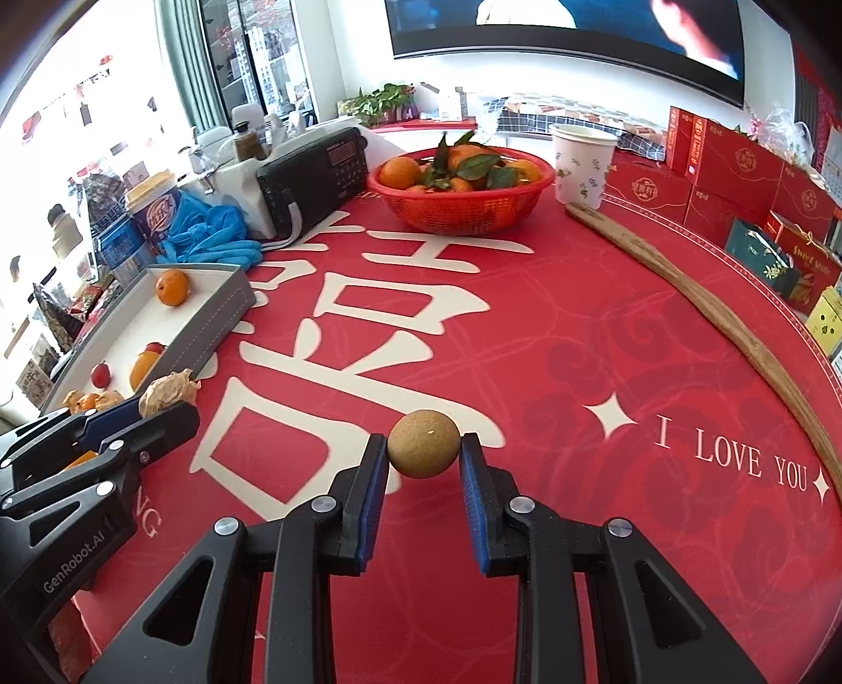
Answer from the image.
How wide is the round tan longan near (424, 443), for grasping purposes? Close to 2.6 cm.
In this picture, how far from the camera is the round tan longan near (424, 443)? Roughly 10.9 cm from the viewpoint.
